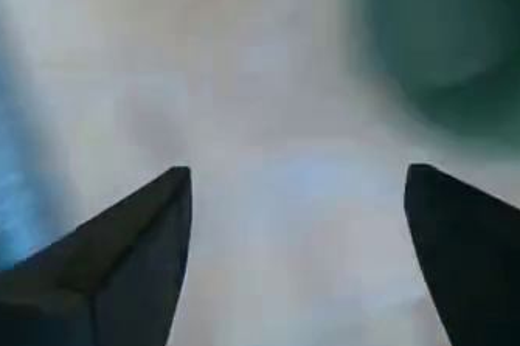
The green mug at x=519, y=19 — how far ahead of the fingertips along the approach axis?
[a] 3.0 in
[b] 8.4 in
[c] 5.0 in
[c]
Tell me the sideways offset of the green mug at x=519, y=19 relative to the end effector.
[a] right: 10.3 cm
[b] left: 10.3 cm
[a]
